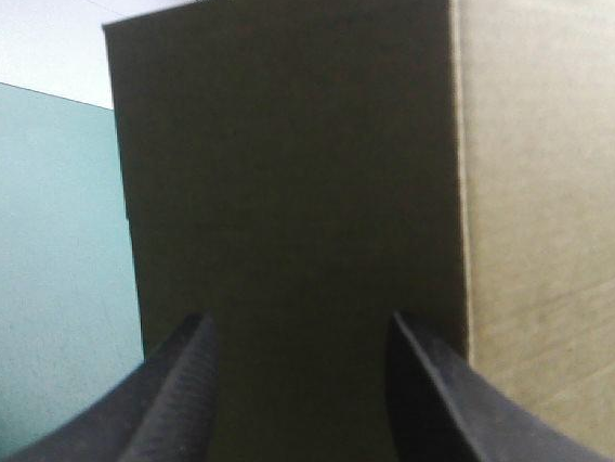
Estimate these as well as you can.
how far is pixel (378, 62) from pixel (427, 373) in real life Roughly 6.5 cm
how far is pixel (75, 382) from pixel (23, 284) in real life Roughly 9.5 cm
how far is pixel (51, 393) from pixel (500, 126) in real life Roughly 42.1 cm
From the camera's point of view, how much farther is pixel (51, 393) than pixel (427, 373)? Roughly 33.6 cm
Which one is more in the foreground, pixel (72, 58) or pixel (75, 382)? Pixel (75, 382)
